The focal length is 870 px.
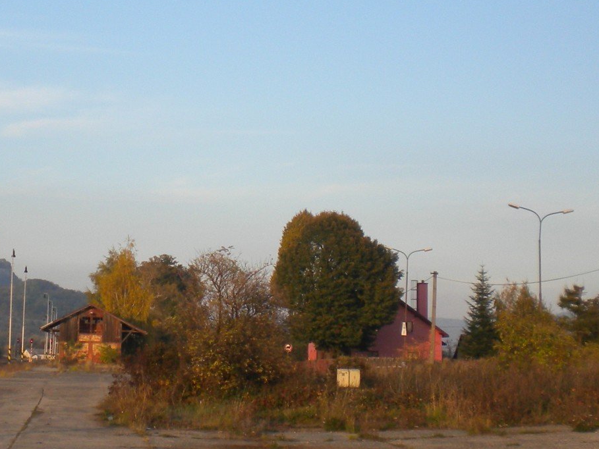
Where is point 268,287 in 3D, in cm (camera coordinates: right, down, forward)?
(-87, 169, 2364)

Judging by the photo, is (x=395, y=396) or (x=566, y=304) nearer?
(x=395, y=396)

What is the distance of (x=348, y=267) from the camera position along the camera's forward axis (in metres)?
65.6

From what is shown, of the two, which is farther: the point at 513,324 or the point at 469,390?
the point at 513,324

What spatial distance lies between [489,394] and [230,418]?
6.68 meters

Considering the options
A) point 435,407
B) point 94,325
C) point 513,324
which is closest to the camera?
point 435,407

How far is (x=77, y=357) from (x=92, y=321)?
4758 millimetres

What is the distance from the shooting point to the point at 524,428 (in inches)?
765

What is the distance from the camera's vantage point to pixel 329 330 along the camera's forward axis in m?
64.7

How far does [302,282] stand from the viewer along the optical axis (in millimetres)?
67016

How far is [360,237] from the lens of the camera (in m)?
66.8

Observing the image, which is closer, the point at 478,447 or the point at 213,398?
the point at 478,447

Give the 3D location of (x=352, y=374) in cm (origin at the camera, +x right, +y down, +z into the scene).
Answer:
(127, 381, 2279)

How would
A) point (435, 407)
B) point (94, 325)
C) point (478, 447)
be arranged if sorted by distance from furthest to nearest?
1. point (94, 325)
2. point (435, 407)
3. point (478, 447)

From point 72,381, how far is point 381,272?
34.0 meters

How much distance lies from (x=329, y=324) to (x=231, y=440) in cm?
4865

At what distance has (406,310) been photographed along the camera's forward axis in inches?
2719

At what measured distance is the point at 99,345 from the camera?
62.8m

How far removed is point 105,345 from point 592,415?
45528 mm

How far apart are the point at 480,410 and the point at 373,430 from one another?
330 centimetres

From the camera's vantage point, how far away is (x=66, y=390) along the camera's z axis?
29.9 meters

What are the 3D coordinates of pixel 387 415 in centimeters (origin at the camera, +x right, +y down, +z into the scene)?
(184, 416, 1973)

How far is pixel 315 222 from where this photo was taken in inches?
2699
